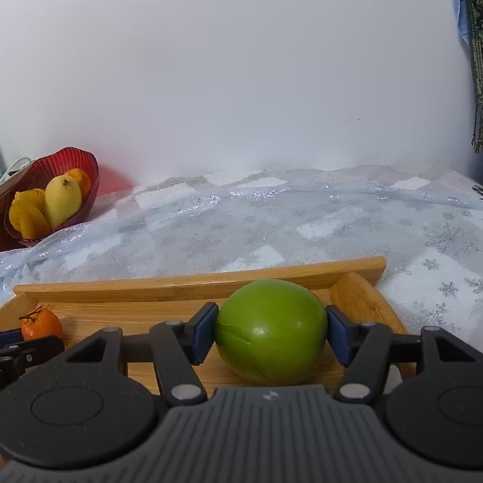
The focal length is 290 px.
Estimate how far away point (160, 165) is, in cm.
53.4
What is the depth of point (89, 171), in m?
0.43
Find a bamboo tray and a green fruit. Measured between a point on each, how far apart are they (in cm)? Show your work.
Bamboo tray: pixel (86, 307), depth ~ 22.1 cm
Green fruit: pixel (271, 325), depth ~ 11.3 cm
Difference in the image plane ~ 17.3 cm
Depth difference = 22.1 - 11.3 = 10.8 cm
Total distance = sqrt(difference in the image plane**2 + depth difference**2) = sqrt(17.3**2 + 10.8**2) = 20.4 cm
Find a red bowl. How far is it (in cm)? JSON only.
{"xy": [43, 169], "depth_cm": 44.7}
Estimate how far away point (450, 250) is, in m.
0.24
